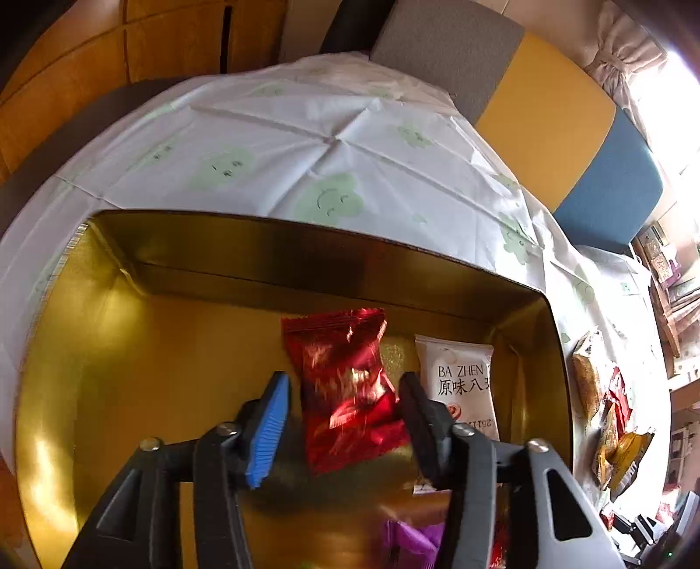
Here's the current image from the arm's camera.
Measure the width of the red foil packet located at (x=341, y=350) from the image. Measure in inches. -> 1.6 inches
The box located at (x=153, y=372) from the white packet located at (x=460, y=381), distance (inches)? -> 6.3 inches
